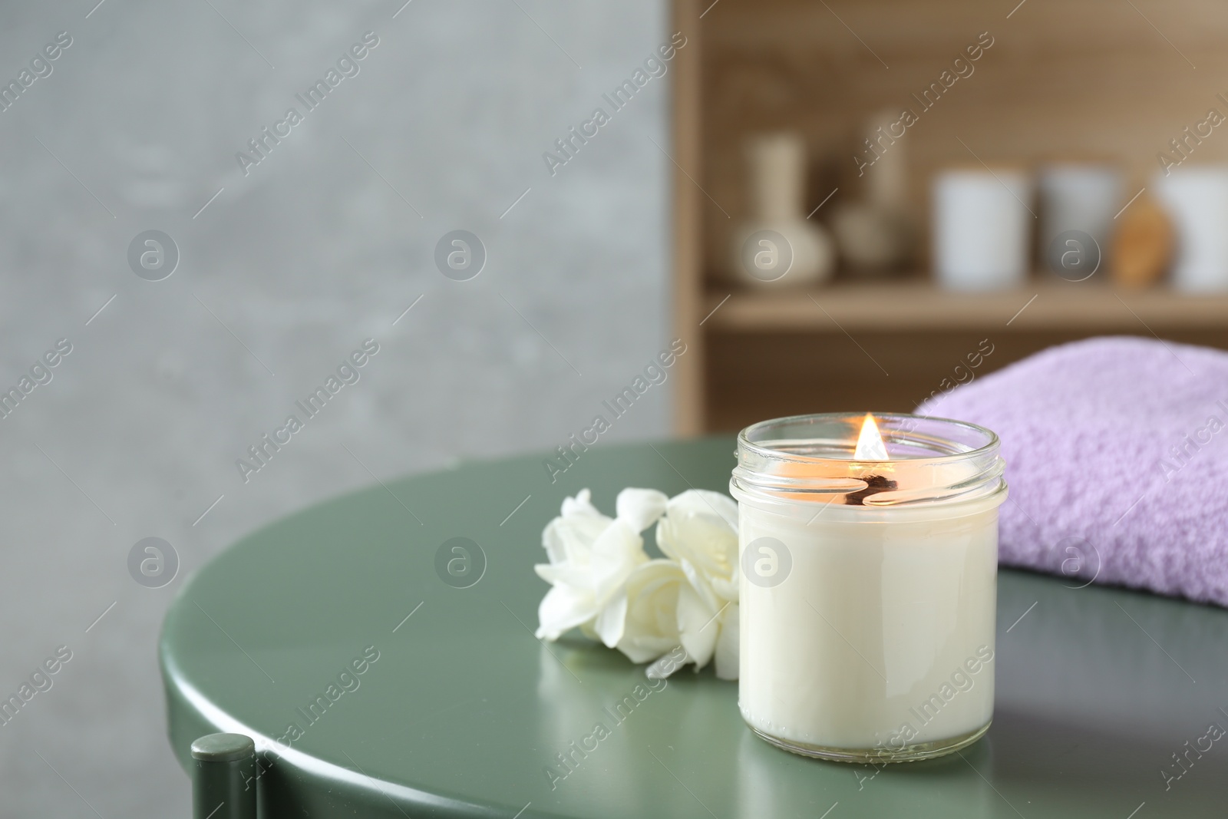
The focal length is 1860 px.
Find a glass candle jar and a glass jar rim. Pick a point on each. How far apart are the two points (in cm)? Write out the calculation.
Glass candle jar: at (867, 583), depth ≈ 55.4 cm
Glass jar rim: at (853, 477), depth ≈ 56.1 cm
Gap in the image plane ≈ 3.2 cm
Depth gap = 56.1 - 55.4 = 0.7 cm
Distance = √(gap in the image plane² + depth gap²) = √(3.2² + 0.7²) = 3.3 cm
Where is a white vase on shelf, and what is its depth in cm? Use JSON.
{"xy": [878, 206], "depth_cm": 160.2}
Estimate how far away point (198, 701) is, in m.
0.609
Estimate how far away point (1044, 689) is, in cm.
61.8
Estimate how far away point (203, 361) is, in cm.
145.0
